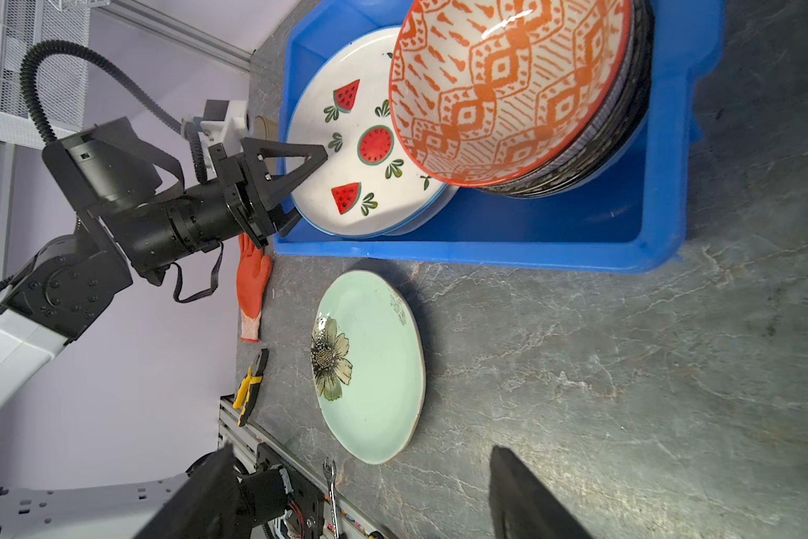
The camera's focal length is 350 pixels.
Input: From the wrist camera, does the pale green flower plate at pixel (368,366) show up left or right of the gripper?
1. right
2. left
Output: 1.
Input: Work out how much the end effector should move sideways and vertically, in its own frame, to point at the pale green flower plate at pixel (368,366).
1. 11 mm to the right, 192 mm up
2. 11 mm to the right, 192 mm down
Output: 2.
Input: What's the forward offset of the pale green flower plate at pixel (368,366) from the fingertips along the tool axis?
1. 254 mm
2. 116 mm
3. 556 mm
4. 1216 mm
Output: 1.
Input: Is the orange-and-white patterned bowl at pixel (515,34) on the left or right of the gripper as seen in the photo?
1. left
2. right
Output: 2.
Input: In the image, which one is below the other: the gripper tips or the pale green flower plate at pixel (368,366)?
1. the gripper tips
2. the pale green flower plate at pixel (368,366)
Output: 1.
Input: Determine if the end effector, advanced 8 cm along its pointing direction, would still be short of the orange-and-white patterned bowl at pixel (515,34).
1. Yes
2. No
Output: 1.
